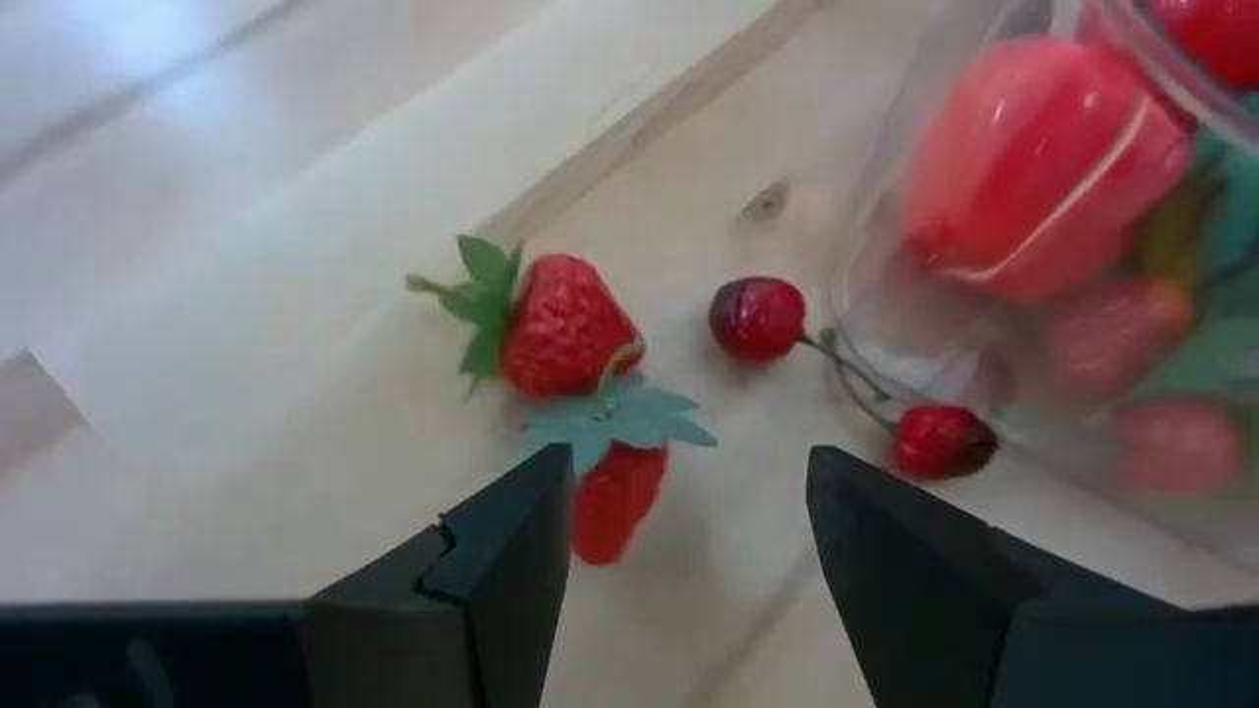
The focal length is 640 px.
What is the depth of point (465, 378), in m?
0.157
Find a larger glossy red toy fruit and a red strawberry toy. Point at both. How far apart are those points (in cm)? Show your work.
Larger glossy red toy fruit: at (1051, 154), depth: about 13.6 cm
Red strawberry toy: at (547, 337), depth: about 13.6 cm
Gap across the image: about 11.5 cm
Depth gap = 13.6 - 13.6 = 0.0 cm
Total distance = sqrt(gap across the image^2 + depth gap^2) = sqrt(11.5^2 + 0.0^2) = 11.5 cm
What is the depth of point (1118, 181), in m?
0.137
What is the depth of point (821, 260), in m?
0.178
